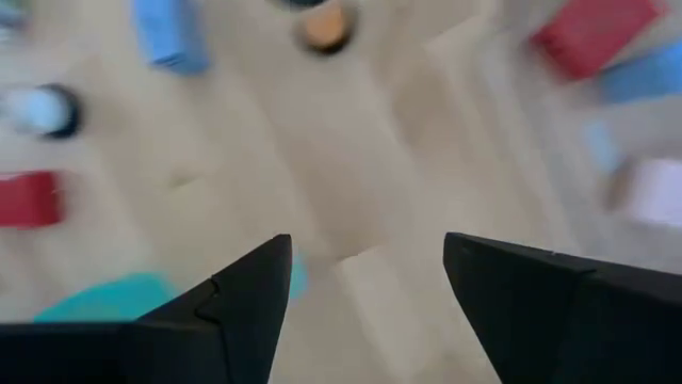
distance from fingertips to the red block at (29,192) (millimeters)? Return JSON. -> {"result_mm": 305}
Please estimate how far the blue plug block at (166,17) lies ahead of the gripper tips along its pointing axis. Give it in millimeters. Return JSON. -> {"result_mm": 158}
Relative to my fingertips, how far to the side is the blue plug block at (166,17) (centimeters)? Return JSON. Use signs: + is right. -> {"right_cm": -13}
